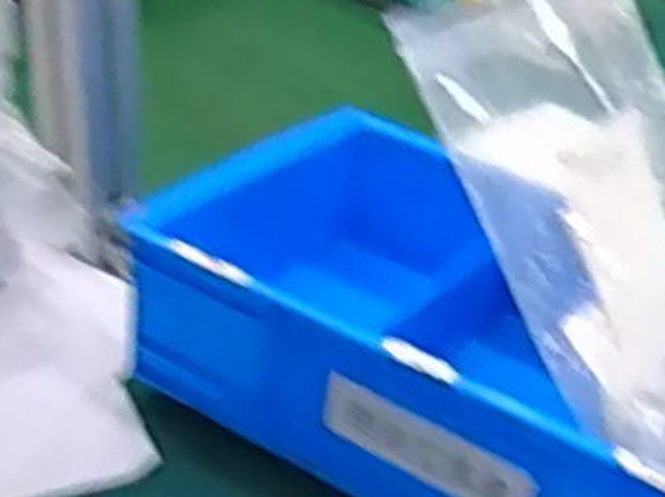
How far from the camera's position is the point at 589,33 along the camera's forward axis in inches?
22.43

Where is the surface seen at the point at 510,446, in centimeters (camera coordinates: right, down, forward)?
(7.3, 8.1, 50.0)

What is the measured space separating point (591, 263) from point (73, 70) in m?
0.29

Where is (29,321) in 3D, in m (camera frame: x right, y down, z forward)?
(-0.155, 0.038, 0.641)

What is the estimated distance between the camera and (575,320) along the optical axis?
52.9cm

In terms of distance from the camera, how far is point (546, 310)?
0.52m

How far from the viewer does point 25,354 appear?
24.79 inches

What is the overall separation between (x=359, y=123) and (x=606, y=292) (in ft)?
0.61

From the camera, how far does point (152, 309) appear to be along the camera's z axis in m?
0.59

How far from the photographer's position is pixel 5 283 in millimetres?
644

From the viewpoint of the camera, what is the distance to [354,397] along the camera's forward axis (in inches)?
20.77

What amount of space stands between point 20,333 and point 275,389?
0.492 feet

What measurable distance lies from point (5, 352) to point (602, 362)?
0.975ft

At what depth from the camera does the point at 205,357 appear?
0.59m

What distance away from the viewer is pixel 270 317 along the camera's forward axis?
21.55 inches

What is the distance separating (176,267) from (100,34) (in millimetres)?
154

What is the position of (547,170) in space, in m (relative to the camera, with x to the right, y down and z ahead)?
(0.095, -0.034, 0.543)
